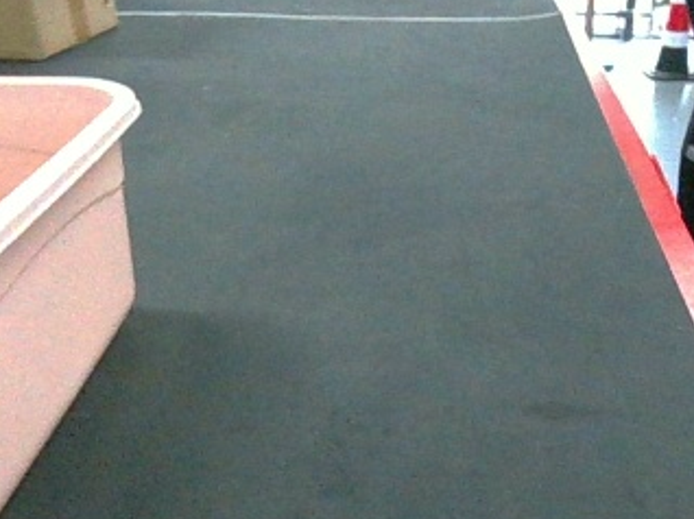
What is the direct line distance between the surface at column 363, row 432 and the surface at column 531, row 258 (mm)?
Best guess: 257mm.
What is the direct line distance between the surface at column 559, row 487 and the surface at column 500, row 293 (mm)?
Best guess: 218mm.
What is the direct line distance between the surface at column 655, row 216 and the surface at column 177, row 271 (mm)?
Best guess: 404mm.
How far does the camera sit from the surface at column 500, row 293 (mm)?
623mm or so.
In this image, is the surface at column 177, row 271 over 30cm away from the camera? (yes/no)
yes
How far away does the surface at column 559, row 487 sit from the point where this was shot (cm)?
Approximately 42.4cm.
